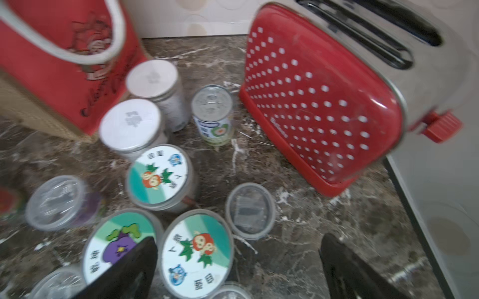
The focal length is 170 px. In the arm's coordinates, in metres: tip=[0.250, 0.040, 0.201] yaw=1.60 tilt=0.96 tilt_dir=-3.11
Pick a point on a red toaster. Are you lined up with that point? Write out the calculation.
Red toaster: at (324, 108)
Where the gripper would land if lowered vertically: (240, 245)
Error right in the image ≈ 0.101 m
Error up in the image ≈ 0.134 m
Image right, in the arm's axes = (cos(yaw), sin(yaw)) = (cos(1.60), sin(1.60)) = (-0.029, 1.000)
Image up, in the arm's axes = (-sin(yaw), cos(yaw)) = (-1.000, -0.029)
Move = error right × image right + error up × image up = 0.101 × (-0.029, 1.000) + 0.134 × (-1.000, -0.029) = (-0.137, 0.097) m
New position = tip + move = (0.250, 0.040) + (-0.137, 0.097) = (0.113, 0.137) m
Distance to move = √((-0.137)² + 0.097²) = 0.168 m
Lined up (within 0.02 m)? 0.168 ≥ 0.02, so no
